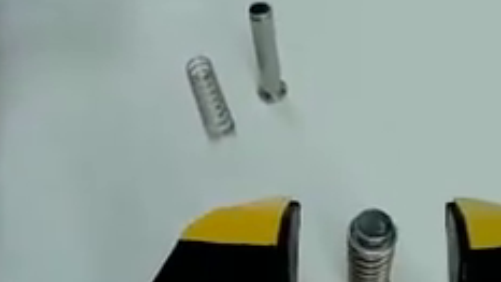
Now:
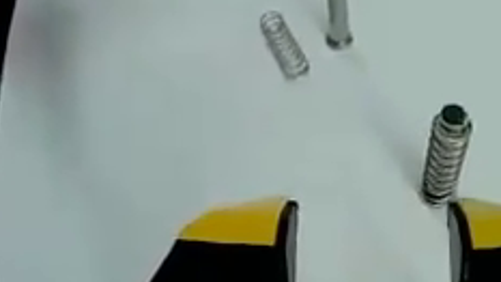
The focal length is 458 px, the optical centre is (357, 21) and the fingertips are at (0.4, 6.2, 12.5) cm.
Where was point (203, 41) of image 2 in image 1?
[128, 89]
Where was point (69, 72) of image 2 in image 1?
out of view
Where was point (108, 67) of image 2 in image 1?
[30, 116]
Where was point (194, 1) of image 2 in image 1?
[126, 39]
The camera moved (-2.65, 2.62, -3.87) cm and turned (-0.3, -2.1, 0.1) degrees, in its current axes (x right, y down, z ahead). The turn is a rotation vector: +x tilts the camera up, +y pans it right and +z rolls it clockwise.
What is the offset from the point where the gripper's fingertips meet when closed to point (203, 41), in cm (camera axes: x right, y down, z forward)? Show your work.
Match in image 1: (128, 89)
Lens distortion: too large to triangulate
Estimated depth ~ 30.2 cm
Right of the camera ~ -10.6 cm
Down from the camera ~ 1.4 cm
From the fingertips = (right, down, depth) - fingertips = (-10.6, 1.4, 30.2) - (0.4, 6.2, 12.5) = (-11.0, -4.8, 17.7) cm
Between the fingers? no
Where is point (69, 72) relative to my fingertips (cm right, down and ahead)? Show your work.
Match in image 1: out of view, so can't triangulate
Estimated depth ~ 27.3 cm
Right of the camera ~ -20.1 cm
Down from the camera ~ 3.6 cm
From the fingertips = (right, down, depth) - fingertips = (-20.1, 3.6, 27.3) - (0.4, 6.2, 12.5) = (-20.5, -2.6, 14.8) cm
Between the fingers? no
